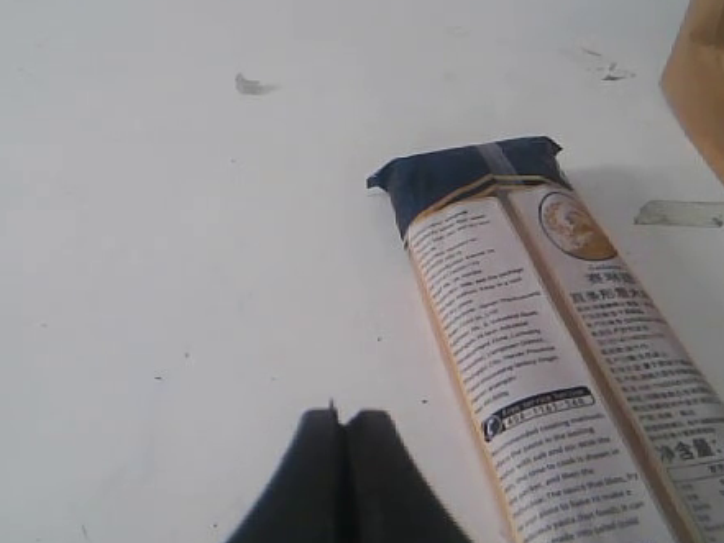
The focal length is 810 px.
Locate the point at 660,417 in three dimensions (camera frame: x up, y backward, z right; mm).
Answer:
(-47, -269, 97)

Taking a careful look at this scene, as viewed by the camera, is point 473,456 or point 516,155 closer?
point 473,456

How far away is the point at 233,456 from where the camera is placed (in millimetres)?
294

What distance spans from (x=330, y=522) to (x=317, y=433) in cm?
2.2

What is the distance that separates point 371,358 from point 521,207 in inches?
3.62

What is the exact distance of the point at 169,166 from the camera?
0.442 metres

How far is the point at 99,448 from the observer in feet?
0.980

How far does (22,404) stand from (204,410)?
72 mm

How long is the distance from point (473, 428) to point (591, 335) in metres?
0.055

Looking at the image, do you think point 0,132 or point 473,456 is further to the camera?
point 0,132

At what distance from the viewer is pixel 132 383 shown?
12.65 inches

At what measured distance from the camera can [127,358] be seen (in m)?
0.332

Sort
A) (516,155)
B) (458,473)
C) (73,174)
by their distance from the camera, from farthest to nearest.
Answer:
(73,174) > (516,155) > (458,473)

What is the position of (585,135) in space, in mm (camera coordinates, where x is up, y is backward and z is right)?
(76, -455, 124)

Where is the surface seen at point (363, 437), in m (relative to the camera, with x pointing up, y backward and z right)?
(-0.022, -0.106, 0.000)

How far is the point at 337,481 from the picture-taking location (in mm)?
94

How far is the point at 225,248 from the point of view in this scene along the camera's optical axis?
15.17 inches

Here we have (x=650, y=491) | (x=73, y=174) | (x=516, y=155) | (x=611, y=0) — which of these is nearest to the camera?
(x=650, y=491)

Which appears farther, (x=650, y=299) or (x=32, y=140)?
(x=32, y=140)

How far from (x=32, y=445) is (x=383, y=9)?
420 millimetres

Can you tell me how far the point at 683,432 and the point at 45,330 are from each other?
0.832 ft

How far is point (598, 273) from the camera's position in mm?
321

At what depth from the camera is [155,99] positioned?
0.503 m
